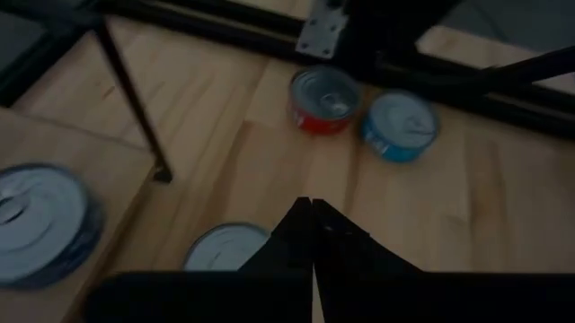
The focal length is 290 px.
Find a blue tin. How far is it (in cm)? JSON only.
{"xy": [401, 125], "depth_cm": 33.1}
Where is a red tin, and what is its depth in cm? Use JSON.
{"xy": [325, 101], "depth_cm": 33.7}
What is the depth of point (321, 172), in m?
0.325
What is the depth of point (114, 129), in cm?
32.4
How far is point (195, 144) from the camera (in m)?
0.326
